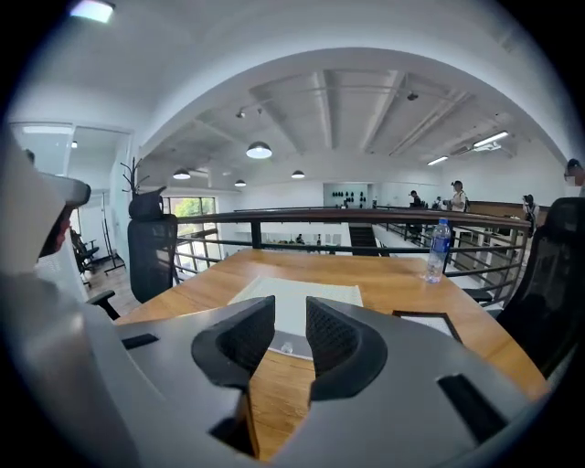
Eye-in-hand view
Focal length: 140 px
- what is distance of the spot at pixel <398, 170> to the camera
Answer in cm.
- Roughly 481.1 cm.
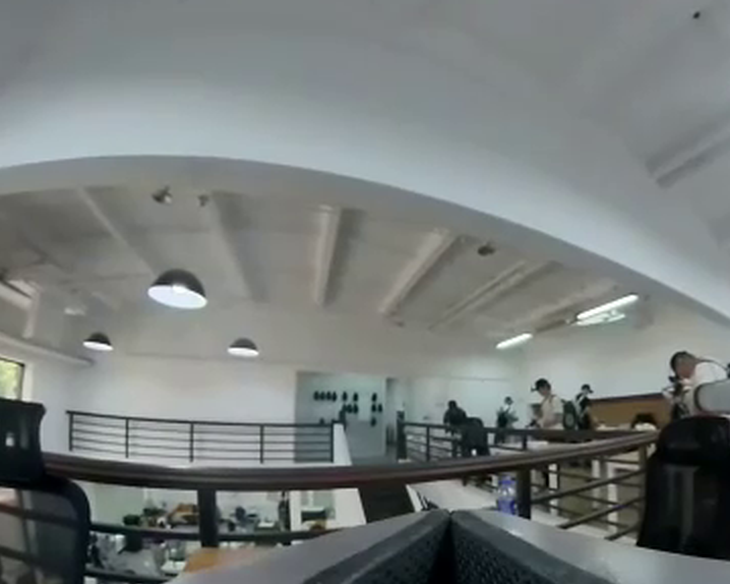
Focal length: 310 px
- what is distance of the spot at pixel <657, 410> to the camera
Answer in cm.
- Roughly 325.3 cm.
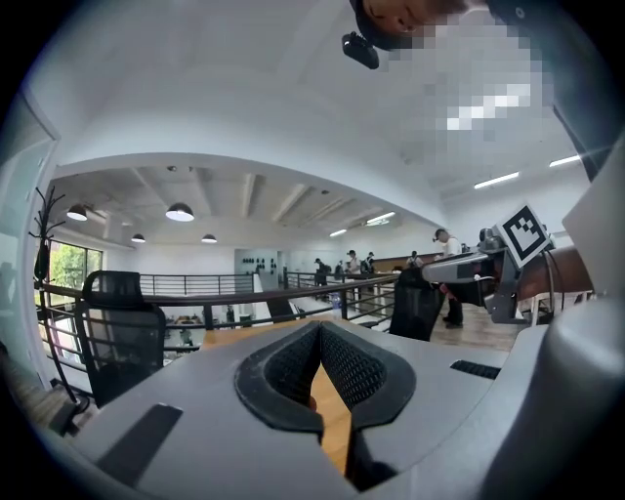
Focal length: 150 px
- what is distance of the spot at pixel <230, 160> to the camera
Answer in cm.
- Roughly 113.9 cm.
